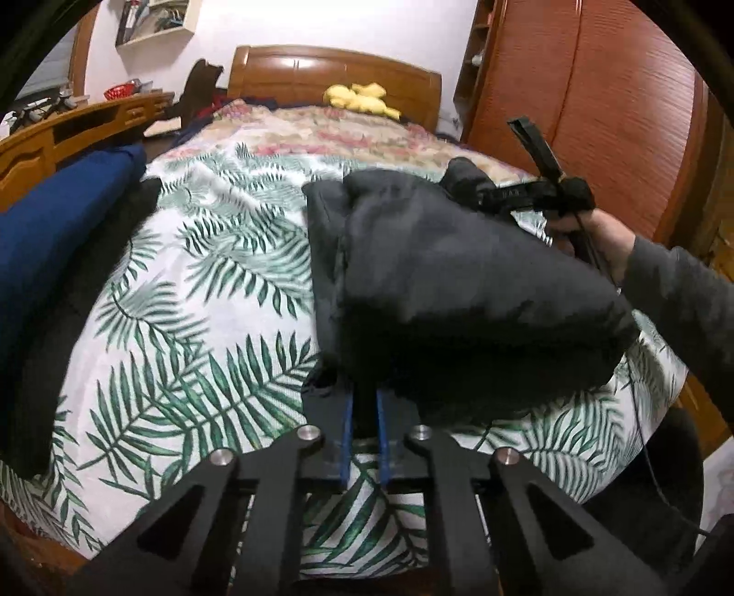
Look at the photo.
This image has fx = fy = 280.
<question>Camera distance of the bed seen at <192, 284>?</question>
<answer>roughly 7.5 in</answer>
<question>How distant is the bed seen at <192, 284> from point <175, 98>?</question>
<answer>roughly 82.1 in</answer>
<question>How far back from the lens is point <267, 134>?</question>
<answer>roughly 33.1 in</answer>
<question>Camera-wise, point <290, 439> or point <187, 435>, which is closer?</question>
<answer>point <290, 439></answer>
